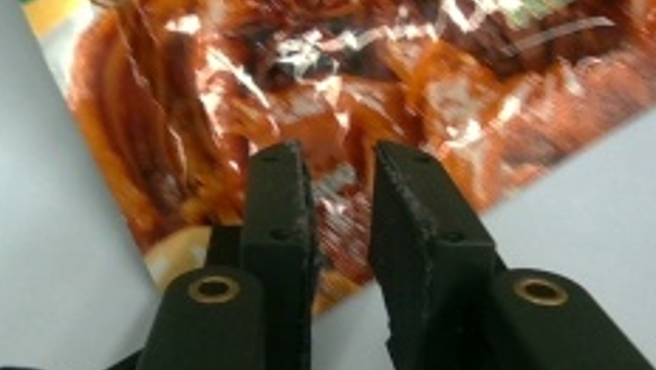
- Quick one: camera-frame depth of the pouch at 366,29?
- 145 mm
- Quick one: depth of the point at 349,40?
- 143 mm
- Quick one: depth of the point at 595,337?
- 65 mm
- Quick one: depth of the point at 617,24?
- 153 mm
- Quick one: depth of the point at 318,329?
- 127 mm
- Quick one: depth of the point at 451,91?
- 142 mm
